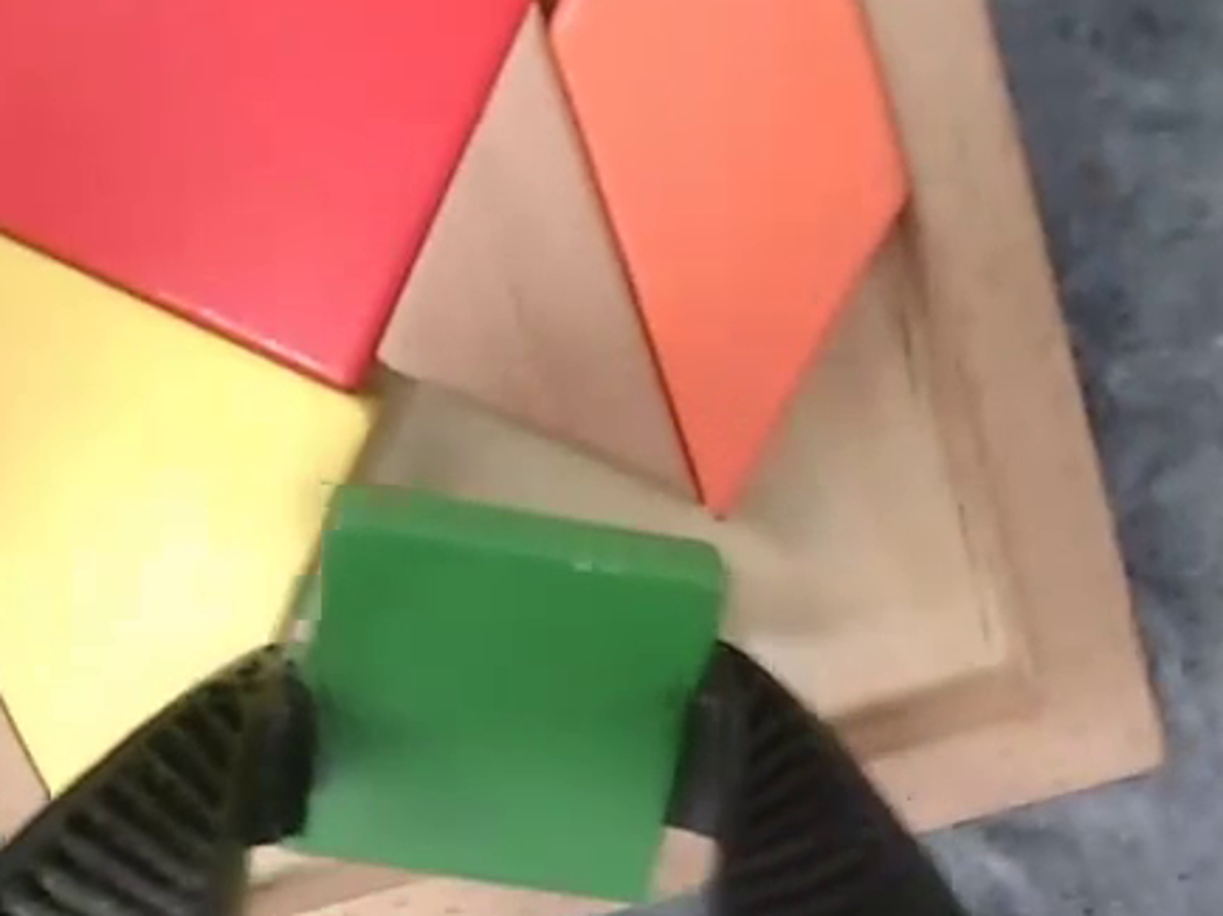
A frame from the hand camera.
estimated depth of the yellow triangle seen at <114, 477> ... 5.1 in
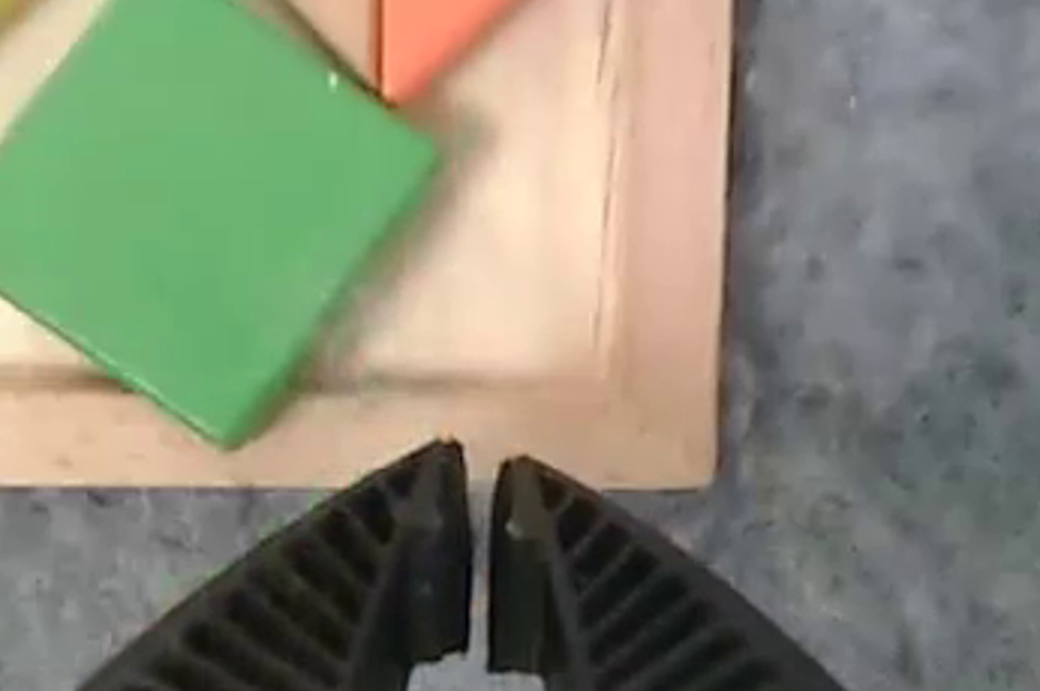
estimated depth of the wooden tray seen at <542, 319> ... 5.8 in
